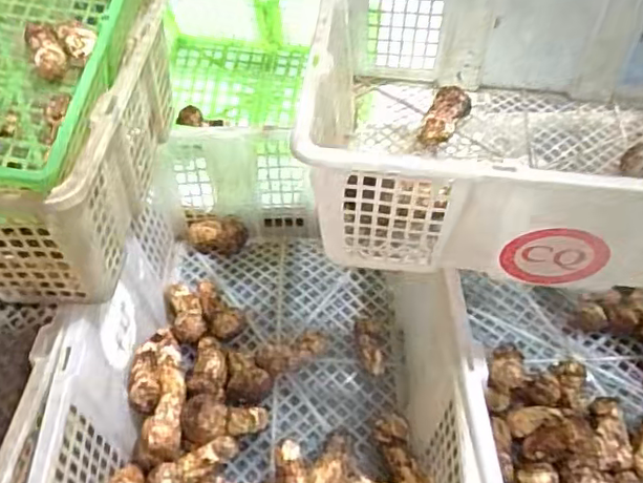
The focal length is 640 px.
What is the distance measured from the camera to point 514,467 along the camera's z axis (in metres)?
0.638

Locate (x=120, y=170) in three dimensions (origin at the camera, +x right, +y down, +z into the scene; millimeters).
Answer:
(-193, -68, 615)

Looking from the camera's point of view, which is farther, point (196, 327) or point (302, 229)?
point (302, 229)

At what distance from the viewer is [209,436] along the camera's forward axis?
2.016 ft

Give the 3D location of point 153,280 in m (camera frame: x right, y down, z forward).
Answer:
(-0.201, 0.047, 0.768)

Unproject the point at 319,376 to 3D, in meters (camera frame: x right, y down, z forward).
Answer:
(-0.002, 0.152, 0.723)

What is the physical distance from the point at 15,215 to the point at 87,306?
0.135 m

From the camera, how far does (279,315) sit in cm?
77.4

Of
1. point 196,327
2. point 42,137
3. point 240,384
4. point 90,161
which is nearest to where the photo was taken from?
point 90,161

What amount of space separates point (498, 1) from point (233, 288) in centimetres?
45.3

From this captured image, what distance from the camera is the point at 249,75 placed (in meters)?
0.967

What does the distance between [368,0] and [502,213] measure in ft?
1.123

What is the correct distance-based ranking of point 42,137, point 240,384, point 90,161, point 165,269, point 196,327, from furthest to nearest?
point 165,269 → point 196,327 → point 240,384 → point 42,137 → point 90,161

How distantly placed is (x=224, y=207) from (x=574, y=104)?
452 millimetres

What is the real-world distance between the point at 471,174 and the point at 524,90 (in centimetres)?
35.2

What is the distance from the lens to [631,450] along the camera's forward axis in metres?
0.639

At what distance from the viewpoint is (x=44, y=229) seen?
515 mm

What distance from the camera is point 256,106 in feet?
3.087

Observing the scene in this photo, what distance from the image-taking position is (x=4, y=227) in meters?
0.513

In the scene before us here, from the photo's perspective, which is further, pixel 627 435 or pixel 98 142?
pixel 627 435

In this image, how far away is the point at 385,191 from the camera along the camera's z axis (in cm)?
50.5

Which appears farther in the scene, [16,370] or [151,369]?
[16,370]

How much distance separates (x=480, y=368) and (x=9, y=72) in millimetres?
517
